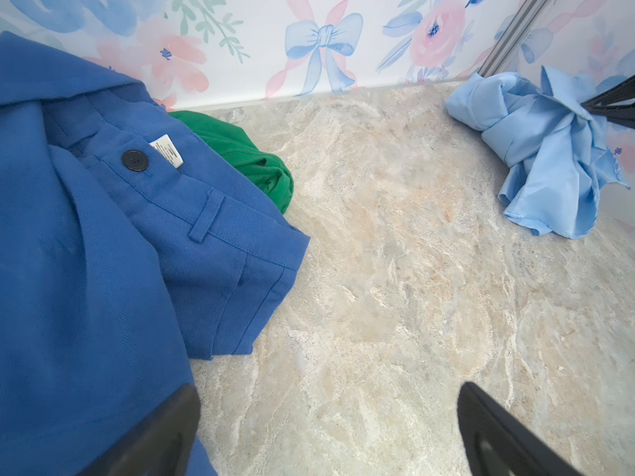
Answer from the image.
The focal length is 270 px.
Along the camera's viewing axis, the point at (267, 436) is 23.9 cm out.
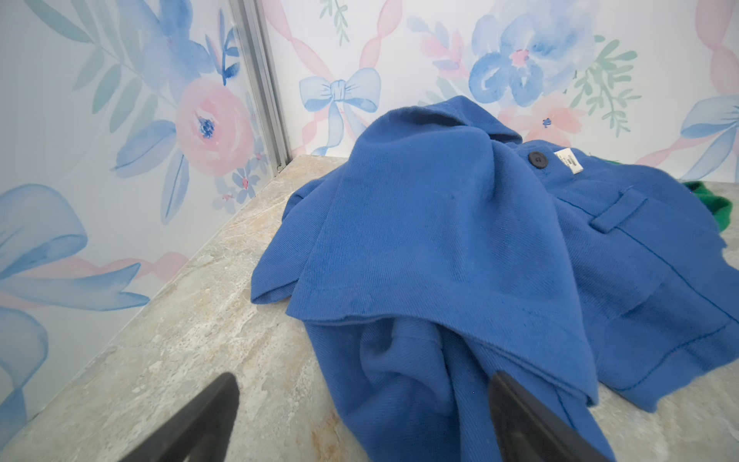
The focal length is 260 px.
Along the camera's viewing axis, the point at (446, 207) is 20.1 cm out.
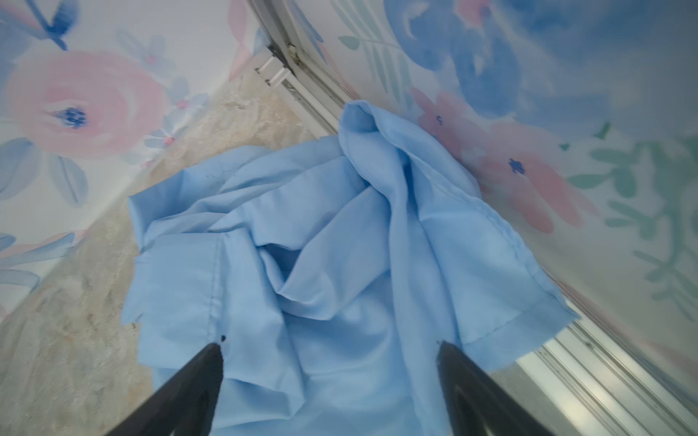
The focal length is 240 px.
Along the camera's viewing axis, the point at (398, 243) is 17.7 cm out.
